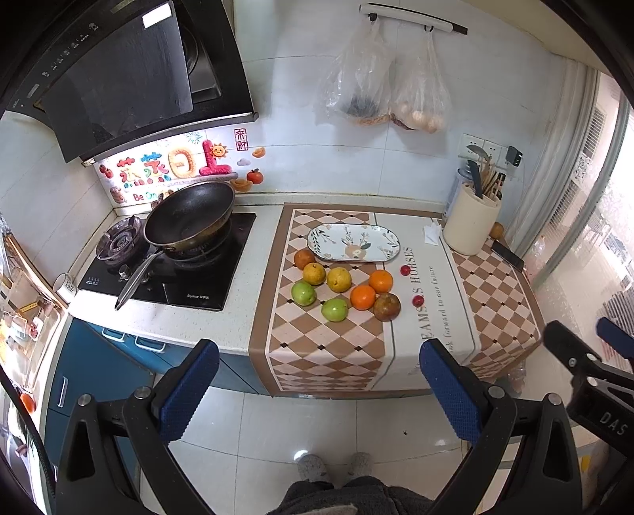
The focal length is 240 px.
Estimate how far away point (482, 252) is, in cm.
72.2
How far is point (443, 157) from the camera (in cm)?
69.4
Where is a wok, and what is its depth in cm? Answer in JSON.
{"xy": [188, 218], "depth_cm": 71.9}
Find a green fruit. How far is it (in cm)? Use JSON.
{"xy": [335, 308], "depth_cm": 54.6}
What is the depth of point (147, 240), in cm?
54.3
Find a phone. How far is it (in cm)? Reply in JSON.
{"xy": [514, 260], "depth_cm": 69.2}
